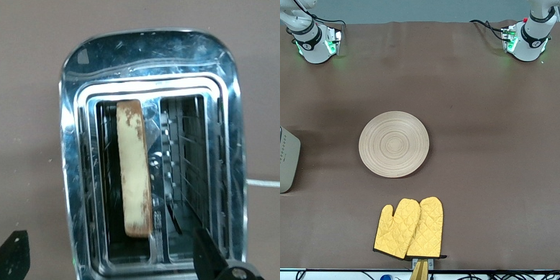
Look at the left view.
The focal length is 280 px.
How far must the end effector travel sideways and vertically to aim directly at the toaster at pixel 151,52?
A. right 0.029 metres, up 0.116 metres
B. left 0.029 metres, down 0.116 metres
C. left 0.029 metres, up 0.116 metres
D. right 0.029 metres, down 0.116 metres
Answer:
A
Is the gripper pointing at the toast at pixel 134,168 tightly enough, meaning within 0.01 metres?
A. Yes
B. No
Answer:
B
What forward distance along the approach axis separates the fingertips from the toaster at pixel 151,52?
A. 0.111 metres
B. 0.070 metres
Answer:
B
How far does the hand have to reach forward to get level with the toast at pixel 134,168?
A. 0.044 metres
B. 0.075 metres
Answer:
A
